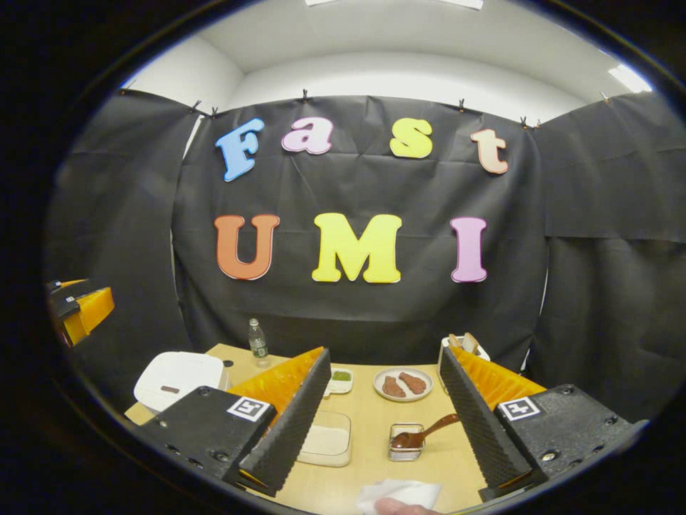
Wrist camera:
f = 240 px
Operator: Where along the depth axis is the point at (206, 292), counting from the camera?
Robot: Close to 0.932 m.
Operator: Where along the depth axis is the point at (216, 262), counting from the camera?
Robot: Close to 0.933 m.
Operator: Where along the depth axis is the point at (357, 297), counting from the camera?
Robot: Close to 0.908 m.
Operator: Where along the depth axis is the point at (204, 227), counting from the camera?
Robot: Close to 0.931 m.
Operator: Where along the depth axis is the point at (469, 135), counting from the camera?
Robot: Close to 0.834 m.
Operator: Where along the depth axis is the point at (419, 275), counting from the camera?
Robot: Close to 0.878 m.
